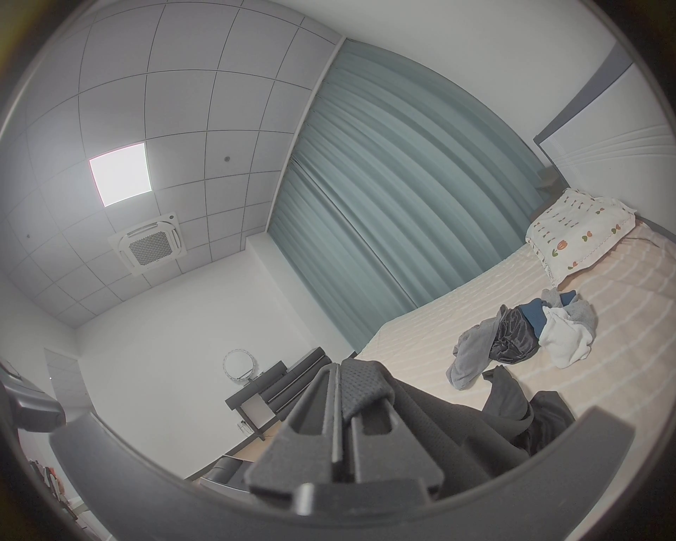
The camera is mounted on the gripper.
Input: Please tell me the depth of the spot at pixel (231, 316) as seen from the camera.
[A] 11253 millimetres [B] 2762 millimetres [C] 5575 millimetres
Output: B
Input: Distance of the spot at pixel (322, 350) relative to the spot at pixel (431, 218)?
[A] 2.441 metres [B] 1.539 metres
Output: A
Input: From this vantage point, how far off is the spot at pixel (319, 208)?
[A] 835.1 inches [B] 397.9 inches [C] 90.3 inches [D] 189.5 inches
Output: C
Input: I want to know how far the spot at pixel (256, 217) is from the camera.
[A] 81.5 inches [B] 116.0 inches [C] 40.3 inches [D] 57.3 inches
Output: B
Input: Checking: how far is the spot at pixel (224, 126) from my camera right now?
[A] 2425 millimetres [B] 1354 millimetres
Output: B
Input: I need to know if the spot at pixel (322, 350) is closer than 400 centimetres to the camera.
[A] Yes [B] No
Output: A
